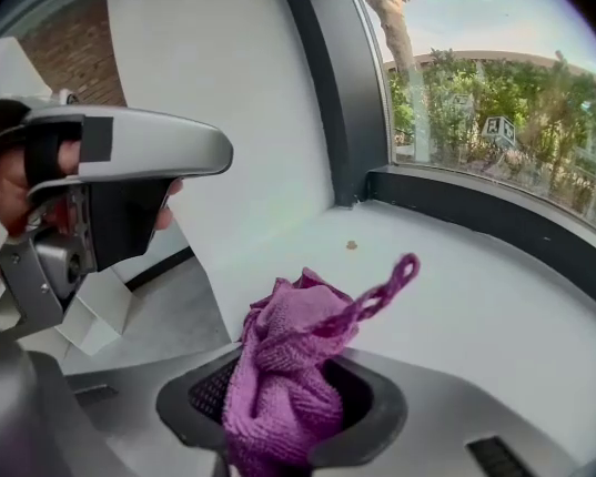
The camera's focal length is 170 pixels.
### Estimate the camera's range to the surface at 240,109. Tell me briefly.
Approximately 7.1 in.

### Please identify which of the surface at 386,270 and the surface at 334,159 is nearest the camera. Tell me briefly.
That would be the surface at 386,270.

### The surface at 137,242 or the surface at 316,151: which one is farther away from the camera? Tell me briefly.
The farther one is the surface at 316,151.

